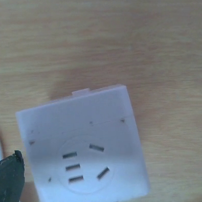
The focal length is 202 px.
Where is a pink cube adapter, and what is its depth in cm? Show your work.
Pixel: (83, 164)
Opposite edges: (31, 167), (139, 138)
Apparent size = √((139 - 31)² + (167 - 138)²) = 112 px
Real size ≈ 5.7 cm
Depth = focal length · real size / apparent size = 202 · 5.7 / 112 = 10.3 cm
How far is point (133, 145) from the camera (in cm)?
10.3
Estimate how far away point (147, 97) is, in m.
0.161
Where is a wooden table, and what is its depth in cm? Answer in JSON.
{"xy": [198, 37], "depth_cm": 15.9}
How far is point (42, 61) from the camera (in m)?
0.157
